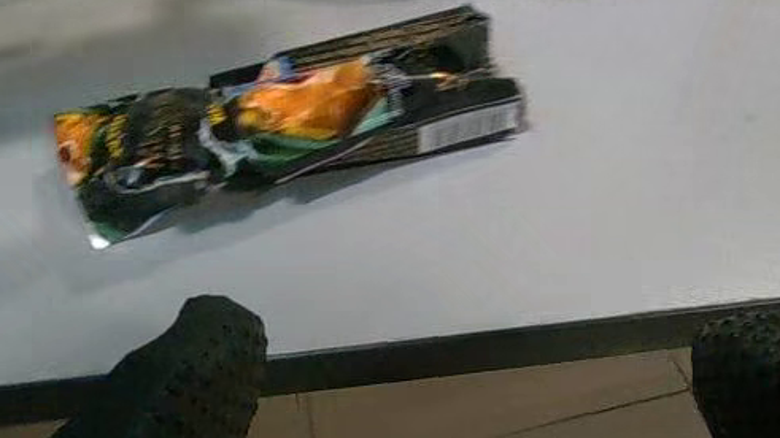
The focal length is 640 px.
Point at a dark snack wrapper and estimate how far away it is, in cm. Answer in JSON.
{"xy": [412, 88], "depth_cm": 17.1}
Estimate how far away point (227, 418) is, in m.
0.08
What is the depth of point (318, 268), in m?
0.16
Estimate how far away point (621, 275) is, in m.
0.16
